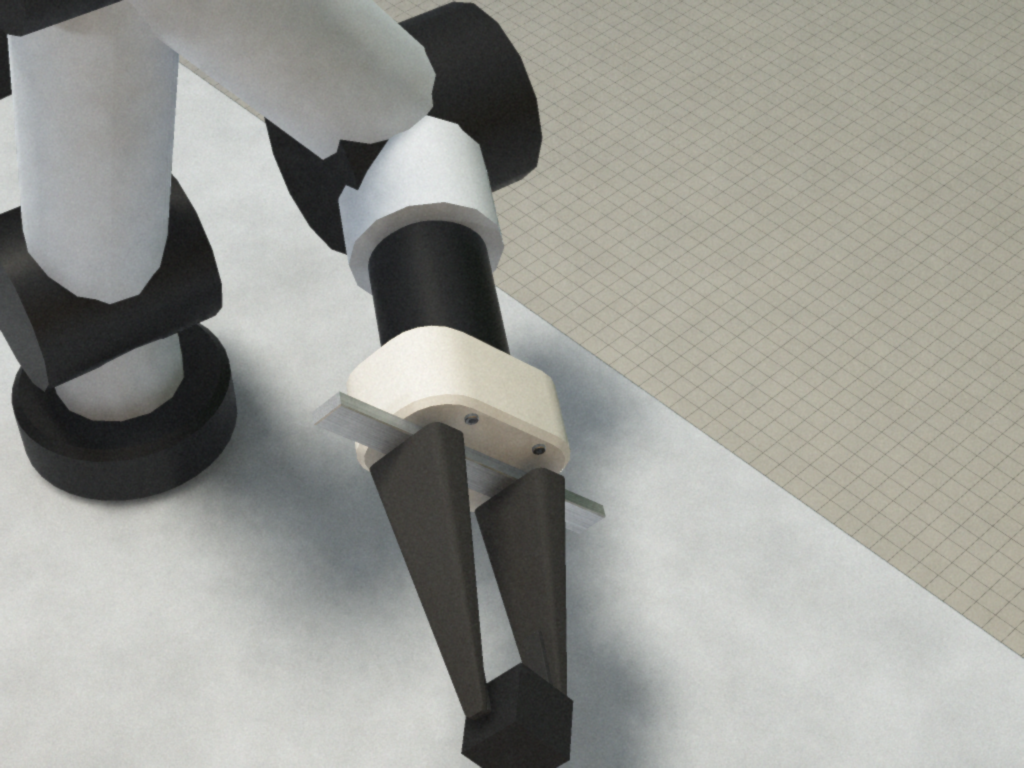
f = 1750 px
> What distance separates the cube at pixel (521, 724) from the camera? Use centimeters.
53.9
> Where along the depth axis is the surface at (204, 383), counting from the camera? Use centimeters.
82.5
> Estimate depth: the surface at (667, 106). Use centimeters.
210.0
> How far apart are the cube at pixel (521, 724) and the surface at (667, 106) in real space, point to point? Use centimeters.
163.2
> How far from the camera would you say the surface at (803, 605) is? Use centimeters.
77.5
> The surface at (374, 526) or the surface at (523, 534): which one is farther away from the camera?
surface at (374, 526)
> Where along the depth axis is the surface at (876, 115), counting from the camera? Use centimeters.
208.5
